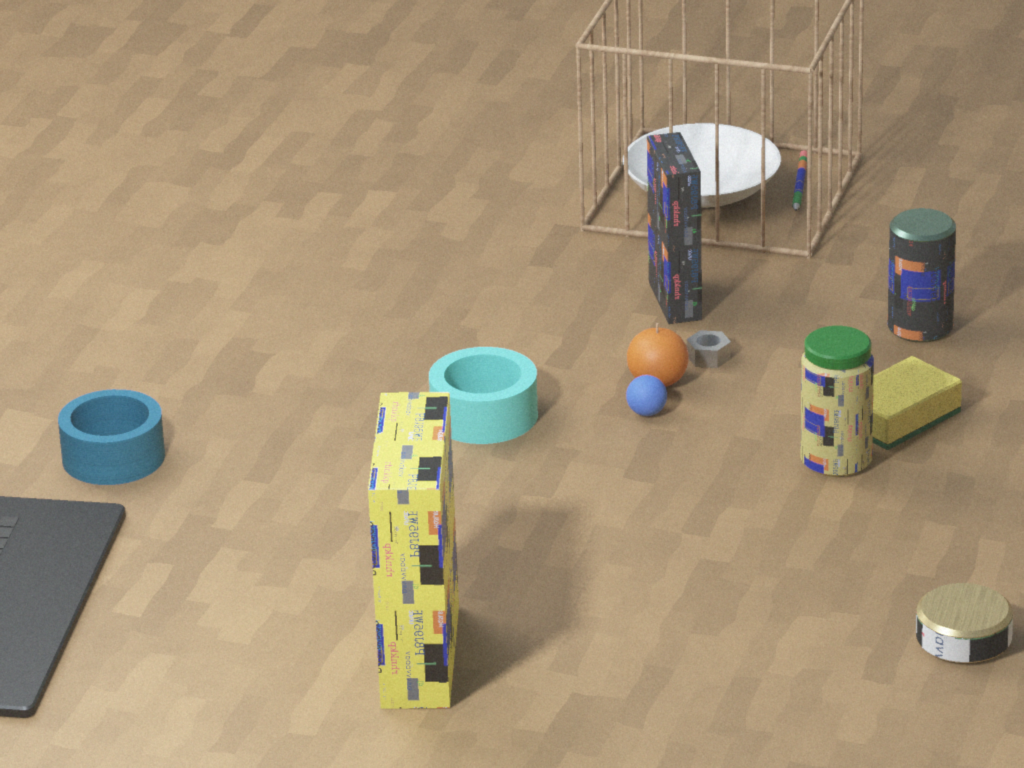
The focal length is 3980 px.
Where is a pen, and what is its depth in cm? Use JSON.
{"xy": [800, 180], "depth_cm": 429.1}
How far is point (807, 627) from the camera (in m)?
3.56
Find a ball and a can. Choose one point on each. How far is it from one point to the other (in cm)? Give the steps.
Ball: pixel (646, 395), depth ≈ 386.6 cm
Can: pixel (921, 275), depth ≈ 395.6 cm
Offset across the image ≈ 30.1 cm
Depth offset = 395.6 - 386.6 = 9.0 cm
Distance = √(offset across the image² + depth offset²) = √(30.1² + 9.0²) = 31.4 cm
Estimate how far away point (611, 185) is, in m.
4.30
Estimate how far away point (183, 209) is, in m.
4.30
